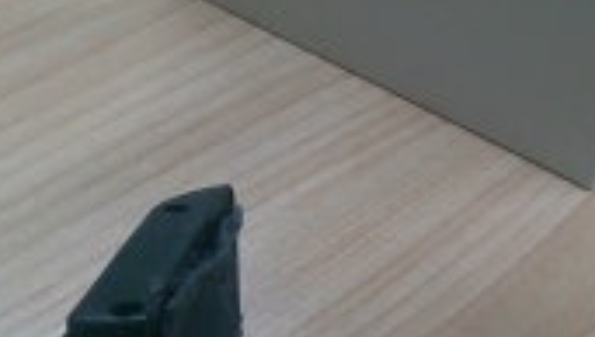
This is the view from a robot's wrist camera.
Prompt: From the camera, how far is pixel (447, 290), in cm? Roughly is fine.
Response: About 15 cm

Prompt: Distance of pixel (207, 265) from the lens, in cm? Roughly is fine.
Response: About 8 cm

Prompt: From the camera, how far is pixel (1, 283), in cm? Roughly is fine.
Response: About 15 cm

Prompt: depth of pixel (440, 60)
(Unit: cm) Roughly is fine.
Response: About 17 cm

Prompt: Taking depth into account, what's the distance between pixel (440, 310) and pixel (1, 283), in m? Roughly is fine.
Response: About 0.08 m

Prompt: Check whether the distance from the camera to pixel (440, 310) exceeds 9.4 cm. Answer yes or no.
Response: Yes

